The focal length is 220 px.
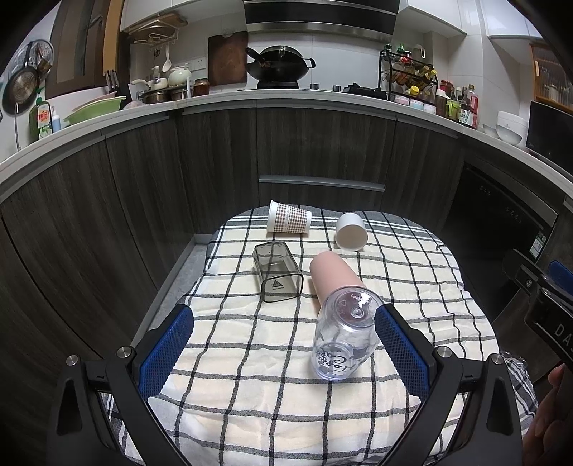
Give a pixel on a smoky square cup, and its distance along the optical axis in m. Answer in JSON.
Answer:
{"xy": [275, 276], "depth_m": 0.316}

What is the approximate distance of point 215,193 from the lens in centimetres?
103.4

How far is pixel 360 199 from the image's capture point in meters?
0.987

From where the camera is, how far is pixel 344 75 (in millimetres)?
1065

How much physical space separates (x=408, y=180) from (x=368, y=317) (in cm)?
95.7

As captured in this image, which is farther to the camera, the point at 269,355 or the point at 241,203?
the point at 241,203

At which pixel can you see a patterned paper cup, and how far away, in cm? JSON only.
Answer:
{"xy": [288, 222], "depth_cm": 47.5}

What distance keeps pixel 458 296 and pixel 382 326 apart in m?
0.397

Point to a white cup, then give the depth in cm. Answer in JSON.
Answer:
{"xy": [351, 232], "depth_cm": 43.4}

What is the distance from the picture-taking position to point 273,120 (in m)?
0.808

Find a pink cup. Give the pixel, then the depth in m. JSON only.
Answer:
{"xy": [331, 274], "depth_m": 0.317}

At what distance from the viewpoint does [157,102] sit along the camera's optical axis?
1.032 m

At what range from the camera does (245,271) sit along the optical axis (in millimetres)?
406

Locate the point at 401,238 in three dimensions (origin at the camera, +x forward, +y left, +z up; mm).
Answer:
(500, -297, 12)

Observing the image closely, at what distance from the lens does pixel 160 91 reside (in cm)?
100.3

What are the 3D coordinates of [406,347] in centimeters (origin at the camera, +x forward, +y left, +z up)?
(7.1, -4.9, -4.2)

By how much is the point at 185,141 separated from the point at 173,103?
201 millimetres

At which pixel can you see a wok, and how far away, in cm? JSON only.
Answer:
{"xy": [279, 66], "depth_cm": 78.8}

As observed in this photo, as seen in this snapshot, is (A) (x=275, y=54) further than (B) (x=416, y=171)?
No

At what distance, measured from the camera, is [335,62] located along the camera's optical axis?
1.016m

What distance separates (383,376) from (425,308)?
0.164 metres

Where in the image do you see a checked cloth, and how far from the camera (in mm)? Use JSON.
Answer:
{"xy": [250, 344], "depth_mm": 284}

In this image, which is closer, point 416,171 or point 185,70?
point 416,171
